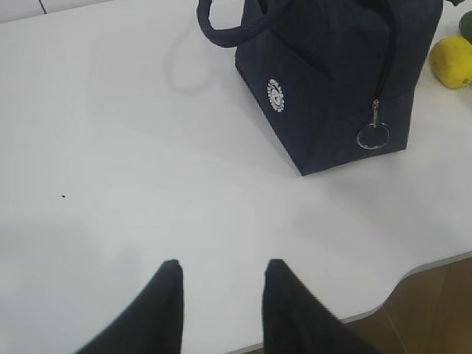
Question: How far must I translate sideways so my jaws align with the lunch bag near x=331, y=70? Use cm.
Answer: 9.3 right

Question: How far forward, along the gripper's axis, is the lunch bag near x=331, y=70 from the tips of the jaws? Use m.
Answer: 0.248

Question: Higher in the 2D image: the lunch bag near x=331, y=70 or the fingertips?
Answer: the lunch bag near x=331, y=70

